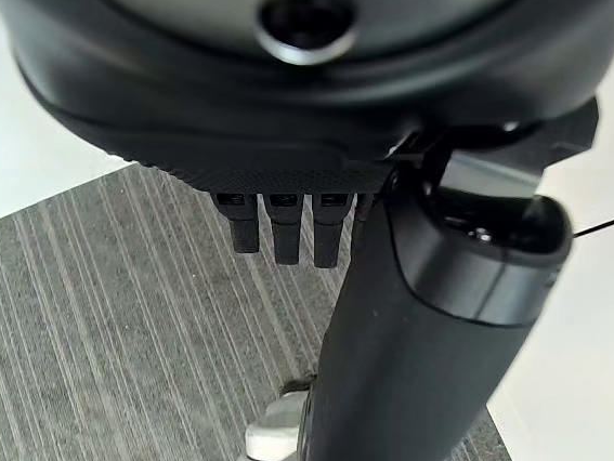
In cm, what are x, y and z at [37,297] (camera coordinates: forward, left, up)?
(53.7, 44.3, -11.0)

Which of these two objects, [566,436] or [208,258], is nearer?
[566,436]

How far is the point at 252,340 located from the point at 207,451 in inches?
7.12

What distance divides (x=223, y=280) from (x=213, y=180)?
0.488 metres

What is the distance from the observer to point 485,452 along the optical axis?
478mm

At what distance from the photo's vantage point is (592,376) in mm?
258

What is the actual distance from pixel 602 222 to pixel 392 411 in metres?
0.231

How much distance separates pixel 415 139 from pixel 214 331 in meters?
0.529

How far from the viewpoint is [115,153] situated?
0.064 metres

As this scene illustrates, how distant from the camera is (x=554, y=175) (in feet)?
0.756

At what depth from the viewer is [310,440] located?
8.5cm

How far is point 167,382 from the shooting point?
50.9cm

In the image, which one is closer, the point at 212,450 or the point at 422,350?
the point at 422,350

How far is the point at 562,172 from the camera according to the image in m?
0.224

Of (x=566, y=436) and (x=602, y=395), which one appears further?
(x=566, y=436)

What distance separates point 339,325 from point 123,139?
0.179ft

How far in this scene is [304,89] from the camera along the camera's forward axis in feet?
0.164

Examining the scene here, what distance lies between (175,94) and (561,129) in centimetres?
5.9

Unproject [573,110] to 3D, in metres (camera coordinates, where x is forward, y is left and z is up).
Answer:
(0.050, -0.041, 0.018)

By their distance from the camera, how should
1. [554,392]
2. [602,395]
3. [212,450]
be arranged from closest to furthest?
[602,395] < [554,392] < [212,450]

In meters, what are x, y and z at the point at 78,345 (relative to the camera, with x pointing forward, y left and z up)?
(0.521, 0.368, -0.187)

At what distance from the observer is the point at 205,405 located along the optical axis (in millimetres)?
502

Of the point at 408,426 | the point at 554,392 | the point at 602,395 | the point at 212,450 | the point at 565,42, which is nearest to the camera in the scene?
the point at 565,42
